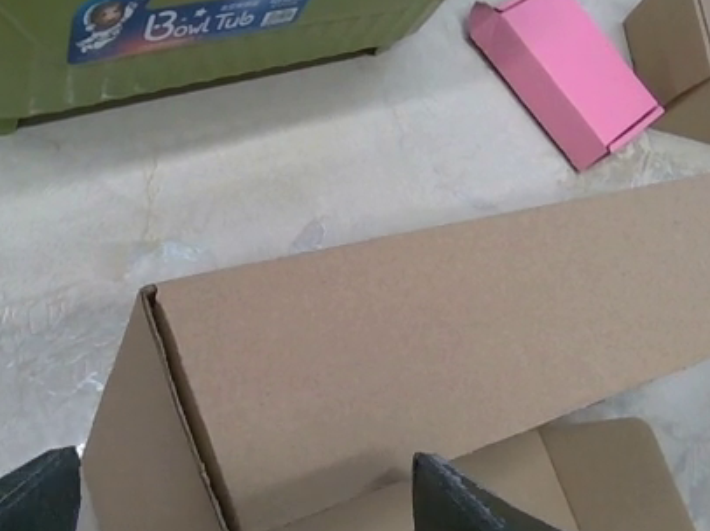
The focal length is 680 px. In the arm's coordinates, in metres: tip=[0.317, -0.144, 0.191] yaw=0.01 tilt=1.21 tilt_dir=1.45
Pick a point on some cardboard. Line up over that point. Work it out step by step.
Cardboard: pixel (278, 390)
Where the gripper would land: (242, 465)
Gap right in the picture ≈ 0.007 m
Gap up in the picture ≈ 0.017 m
Picture right, in the arm's axes = (cos(yaw), sin(yaw)) = (cos(0.01), sin(0.01)) = (1.000, 0.010)
Picture up, in the arm's axes = (-sin(yaw), cos(yaw)) = (-0.010, 1.000)
Move = gap right × picture right + gap up × picture up = 0.007 × (1.000, 0.010) + 0.017 × (-0.010, 1.000) = (0.007, 0.017) m
Goal = tip + move = (0.317, -0.144) + (0.007, 0.017) = (0.324, -0.127) m
Length of the move = √(0.007² + 0.017²) = 0.018 m
Lined up before the move (within 0.02 m)? 0.018 < 0.02, so yes
